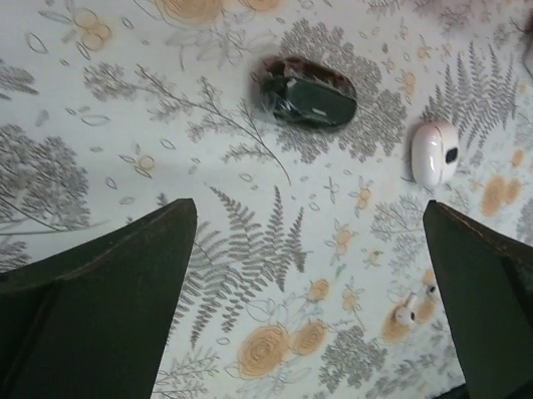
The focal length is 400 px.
Query: Is the tool tip left of the small white case at (436, 152)? Reply YES or NO.
Result: YES
Query: How far ahead along the tool axis is the earbud at (405, 316) from the TCP (metres)? Tell me briefly.
Result: Looks like 0.04 metres.
Query: lateral offset of the earbud at (405, 316) from the gripper fingers (metres)? Tell me briefly.
Result: Should be 0.08 metres right.
Query: From where this photo was taken, how far away is the small white case at (436, 152) (metres)? Tell me briefly.
Result: 0.31 metres.
